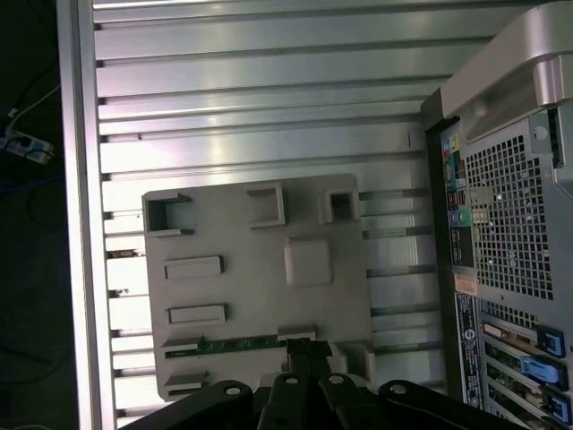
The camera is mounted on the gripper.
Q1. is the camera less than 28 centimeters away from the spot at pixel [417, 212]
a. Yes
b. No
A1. b

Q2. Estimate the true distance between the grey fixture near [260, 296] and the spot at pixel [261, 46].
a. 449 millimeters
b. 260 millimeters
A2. b

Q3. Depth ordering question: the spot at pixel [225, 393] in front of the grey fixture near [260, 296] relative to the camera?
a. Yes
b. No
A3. a

